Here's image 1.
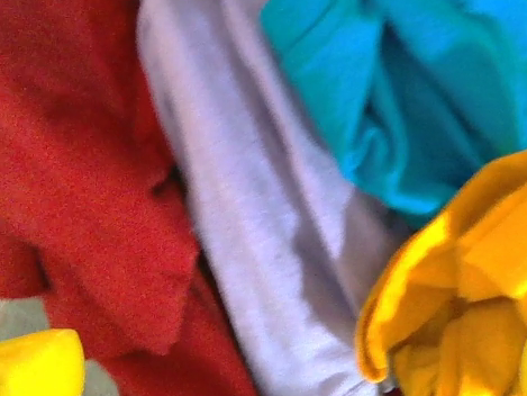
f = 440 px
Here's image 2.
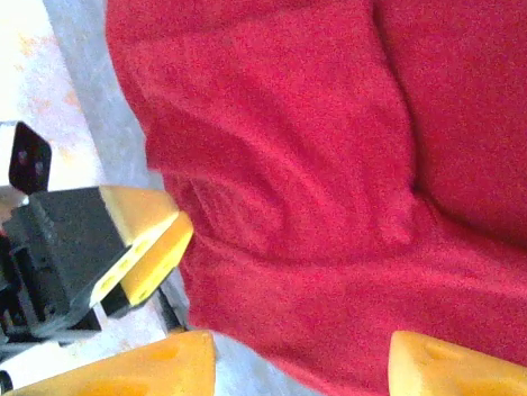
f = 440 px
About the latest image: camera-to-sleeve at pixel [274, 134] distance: 0.23 m.
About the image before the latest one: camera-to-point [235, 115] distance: 0.16 m.
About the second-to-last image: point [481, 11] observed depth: 0.14 m.
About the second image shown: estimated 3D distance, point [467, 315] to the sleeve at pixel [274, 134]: 0.12 m.
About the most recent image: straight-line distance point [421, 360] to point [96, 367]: 0.06 m.
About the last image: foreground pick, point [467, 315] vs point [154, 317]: Point [467, 315].
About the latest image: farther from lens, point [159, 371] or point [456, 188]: Point [456, 188].
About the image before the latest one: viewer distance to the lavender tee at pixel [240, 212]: 0.16 m.
